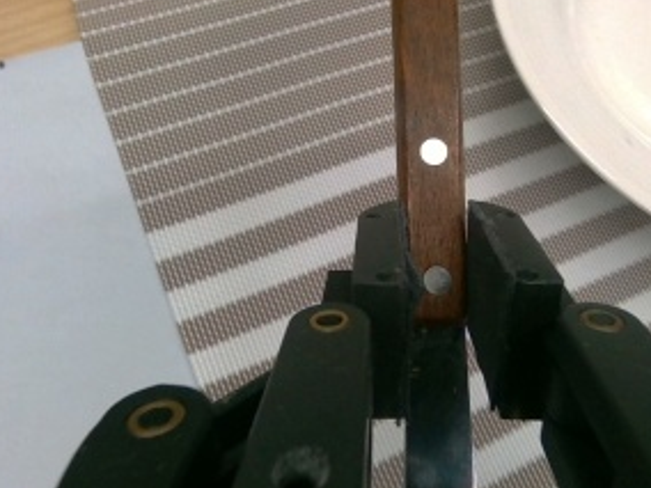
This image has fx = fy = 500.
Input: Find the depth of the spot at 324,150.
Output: 19.3 cm.
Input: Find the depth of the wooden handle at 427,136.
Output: 9.2 cm.
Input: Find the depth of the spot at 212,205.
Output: 18.7 cm.
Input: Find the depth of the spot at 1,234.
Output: 18.4 cm.
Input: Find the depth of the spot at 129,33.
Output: 20.8 cm.
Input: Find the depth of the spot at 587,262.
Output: 18.1 cm.
